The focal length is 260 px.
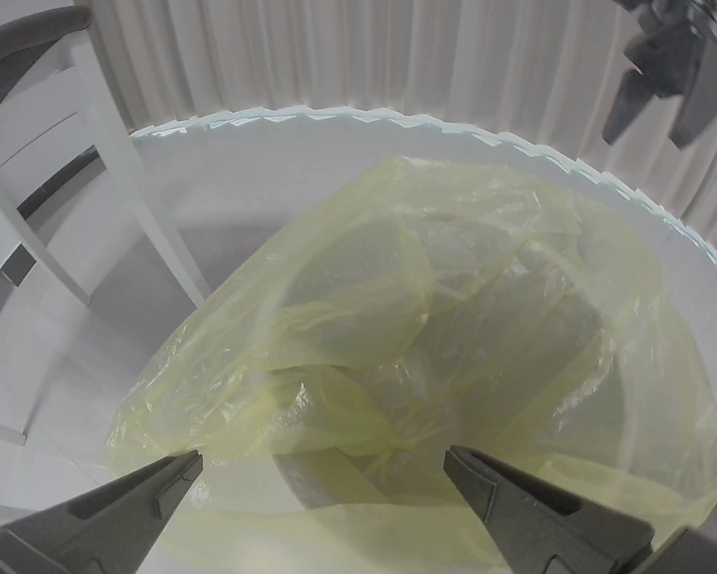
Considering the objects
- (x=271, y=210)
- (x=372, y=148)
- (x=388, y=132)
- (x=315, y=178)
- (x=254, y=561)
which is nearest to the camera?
(x=254, y=561)

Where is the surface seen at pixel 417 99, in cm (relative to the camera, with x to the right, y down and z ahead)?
(27.2, -80.5, 102.2)

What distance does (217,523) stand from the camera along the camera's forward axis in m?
0.208

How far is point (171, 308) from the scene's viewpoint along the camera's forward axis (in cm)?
40.6

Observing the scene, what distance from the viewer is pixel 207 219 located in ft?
1.916

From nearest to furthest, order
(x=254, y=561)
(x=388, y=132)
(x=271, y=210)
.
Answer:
(x=254, y=561) < (x=271, y=210) < (x=388, y=132)

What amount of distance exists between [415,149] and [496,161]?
299 millimetres

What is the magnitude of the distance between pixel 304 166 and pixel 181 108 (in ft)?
3.726

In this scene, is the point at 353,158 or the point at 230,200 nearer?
the point at 230,200

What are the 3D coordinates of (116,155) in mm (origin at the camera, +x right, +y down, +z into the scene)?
(-217, -134, 172)

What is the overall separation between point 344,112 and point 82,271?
3.971ft

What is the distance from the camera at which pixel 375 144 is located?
88.3cm

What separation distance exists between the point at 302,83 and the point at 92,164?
1.379 meters

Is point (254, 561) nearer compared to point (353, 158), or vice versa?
point (254, 561)

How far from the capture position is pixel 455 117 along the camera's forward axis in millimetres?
1048

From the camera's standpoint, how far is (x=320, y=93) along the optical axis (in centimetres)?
108.2

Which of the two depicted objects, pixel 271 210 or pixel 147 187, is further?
pixel 271 210

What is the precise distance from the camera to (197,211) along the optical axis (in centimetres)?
60.9

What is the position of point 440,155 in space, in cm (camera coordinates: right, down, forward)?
(28.6, -44.8, 85.7)

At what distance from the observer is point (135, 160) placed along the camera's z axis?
194 millimetres

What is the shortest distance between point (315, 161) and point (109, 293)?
673mm

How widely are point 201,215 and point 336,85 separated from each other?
0.921 metres

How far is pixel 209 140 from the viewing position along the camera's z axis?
3.292ft
